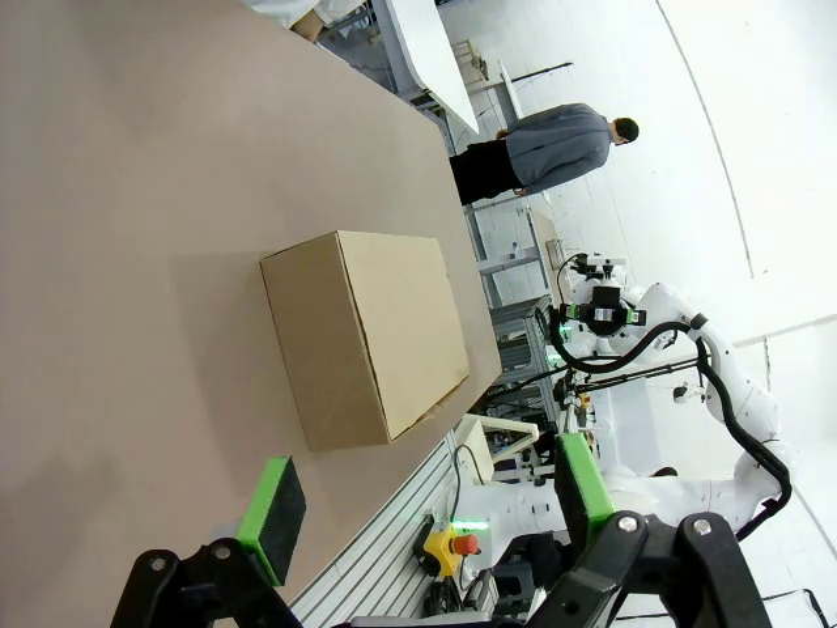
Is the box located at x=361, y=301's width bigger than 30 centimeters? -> no
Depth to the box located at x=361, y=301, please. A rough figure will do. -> 0.40 meters
